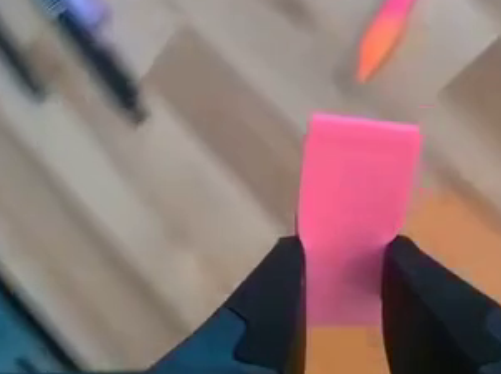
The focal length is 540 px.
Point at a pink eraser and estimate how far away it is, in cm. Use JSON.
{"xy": [362, 152], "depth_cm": 9.9}
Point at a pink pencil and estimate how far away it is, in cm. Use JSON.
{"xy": [388, 25], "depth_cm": 20.8}
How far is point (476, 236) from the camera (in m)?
0.22
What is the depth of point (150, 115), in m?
0.27
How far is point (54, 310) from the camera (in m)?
0.35
